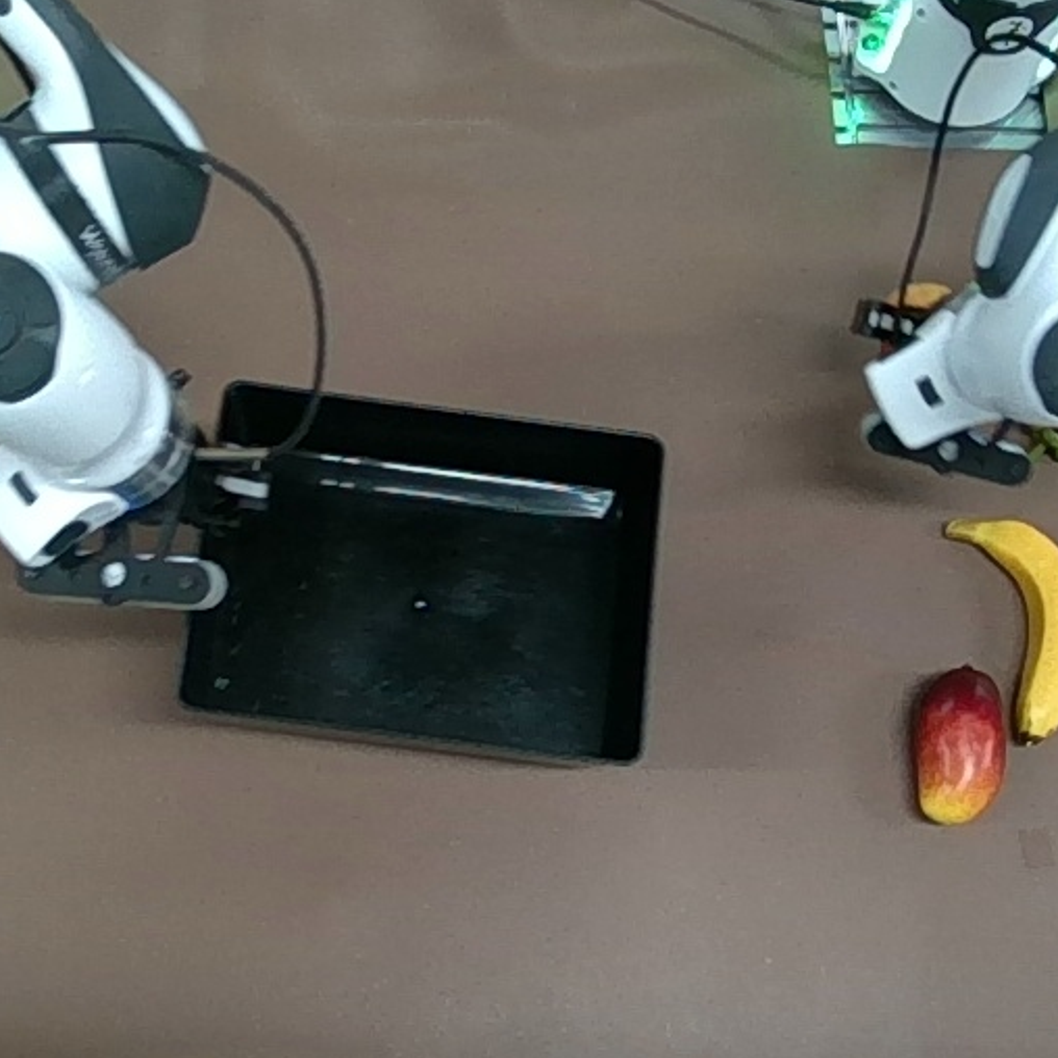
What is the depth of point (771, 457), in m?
1.150
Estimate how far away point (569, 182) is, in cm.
124.0
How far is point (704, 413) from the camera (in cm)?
116.3
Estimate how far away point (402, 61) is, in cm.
127.0
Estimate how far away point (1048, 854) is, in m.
1.047
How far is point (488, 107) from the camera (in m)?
1.260
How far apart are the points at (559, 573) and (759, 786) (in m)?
0.229
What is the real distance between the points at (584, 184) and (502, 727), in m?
0.526
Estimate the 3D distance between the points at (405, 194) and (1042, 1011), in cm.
84.6
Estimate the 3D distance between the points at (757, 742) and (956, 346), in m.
0.345
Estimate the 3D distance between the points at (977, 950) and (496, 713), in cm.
40.2
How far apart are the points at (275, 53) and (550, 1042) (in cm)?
90.7
